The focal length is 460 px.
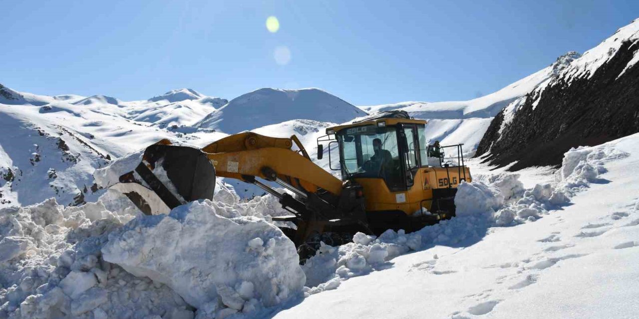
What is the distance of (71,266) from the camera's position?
421cm

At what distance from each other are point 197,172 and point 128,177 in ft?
2.53

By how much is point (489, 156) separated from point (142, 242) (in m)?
30.0

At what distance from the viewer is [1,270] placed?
14.9 feet

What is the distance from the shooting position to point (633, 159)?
8578 millimetres

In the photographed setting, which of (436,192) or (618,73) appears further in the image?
(618,73)

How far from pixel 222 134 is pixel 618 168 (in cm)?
6780

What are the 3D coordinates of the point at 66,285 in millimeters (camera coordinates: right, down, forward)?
(-2227, 1110, 4090)

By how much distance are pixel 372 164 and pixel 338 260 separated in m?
2.72

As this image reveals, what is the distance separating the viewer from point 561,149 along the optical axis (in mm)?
19391

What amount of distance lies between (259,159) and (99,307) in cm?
295

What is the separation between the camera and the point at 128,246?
4.17 m

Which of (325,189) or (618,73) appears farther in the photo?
(618,73)

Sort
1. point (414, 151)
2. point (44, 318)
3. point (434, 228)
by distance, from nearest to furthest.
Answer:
point (44, 318), point (434, 228), point (414, 151)

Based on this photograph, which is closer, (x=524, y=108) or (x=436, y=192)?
(x=436, y=192)

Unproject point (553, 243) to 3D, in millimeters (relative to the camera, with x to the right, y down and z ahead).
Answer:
(2207, 794, 4383)

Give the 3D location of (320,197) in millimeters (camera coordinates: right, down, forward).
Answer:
(20, 606, 7367)

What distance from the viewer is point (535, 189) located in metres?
7.12

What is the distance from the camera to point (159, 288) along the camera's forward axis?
445cm

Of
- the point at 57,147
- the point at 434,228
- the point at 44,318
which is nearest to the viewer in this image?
the point at 44,318

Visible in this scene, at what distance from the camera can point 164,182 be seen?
5293mm

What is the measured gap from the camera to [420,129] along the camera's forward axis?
8.19m

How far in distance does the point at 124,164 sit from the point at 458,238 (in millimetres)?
4191
